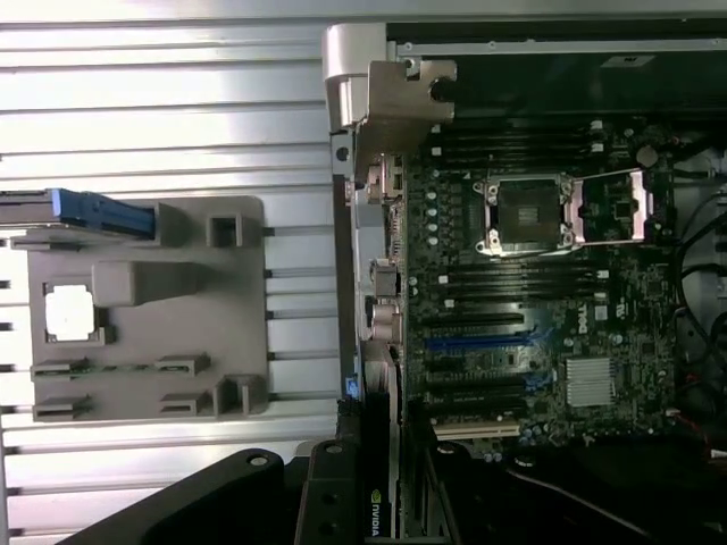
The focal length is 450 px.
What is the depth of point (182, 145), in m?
0.425
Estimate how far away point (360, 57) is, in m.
0.260
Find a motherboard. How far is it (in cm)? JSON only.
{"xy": [531, 229], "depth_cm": 41.5}
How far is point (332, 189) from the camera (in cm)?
42.9
